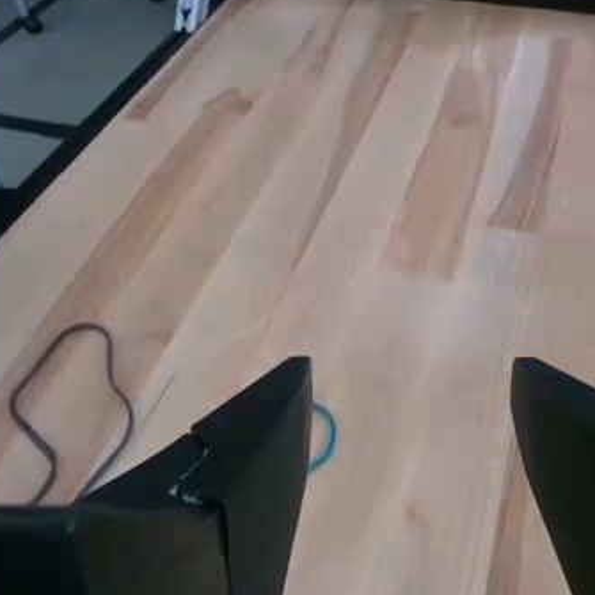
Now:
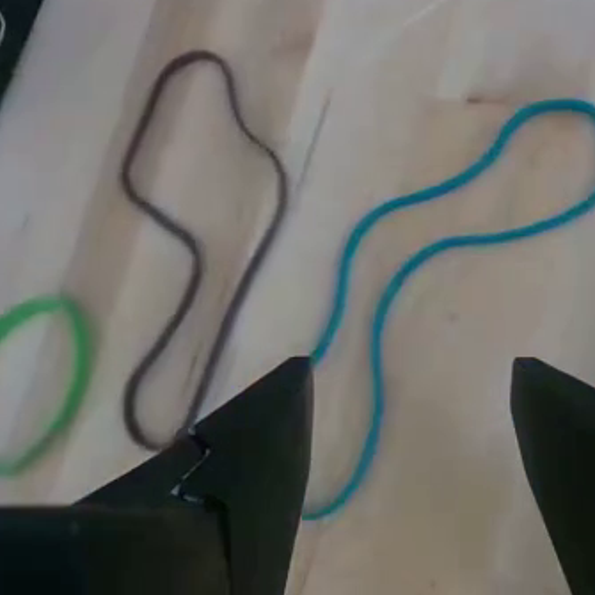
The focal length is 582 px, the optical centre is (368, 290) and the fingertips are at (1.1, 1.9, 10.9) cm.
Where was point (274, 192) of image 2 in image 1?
[123, 430]
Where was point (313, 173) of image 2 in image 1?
[151, 421]
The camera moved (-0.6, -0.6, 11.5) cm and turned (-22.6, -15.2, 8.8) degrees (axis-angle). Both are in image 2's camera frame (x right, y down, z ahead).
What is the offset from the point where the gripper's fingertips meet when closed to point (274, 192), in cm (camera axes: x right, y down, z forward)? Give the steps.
Match in image 1: (123, 430)
Lens distortion: small
Corrected for the turn = (123, 430) rotated by (22.6, 15.2, -8.8) degrees = (299, 216)
Parallax in x = 299 - 274 = 25 px
Pixels from centre = 299 - 368 = -69 px
Depth = (focal length * move right - pixels from centre * move ahead) / parallax = (582 * (-0.6) - (-69) * 11.5) / 25 = (-349.2 - (-793.5)) / 25 = 444.3 / 25 = 17.8 cm
Right of the camera = (x - centre x) * depth / focal length = (274 - 368) * 17.8 / 582 = -2.9 cm
Down from the camera = (y - centre y) * depth / focal length = (192 - 290) * 17.8 / 582 = -3.0 cm
Offset = (right, down, depth) - fingertips = (-2.9, -3.0, 17.8) - (1.1, 1.9, 10.9) = (-4.0, -4.9, 6.9) cm
Would the fingertips close on that exact spot? no
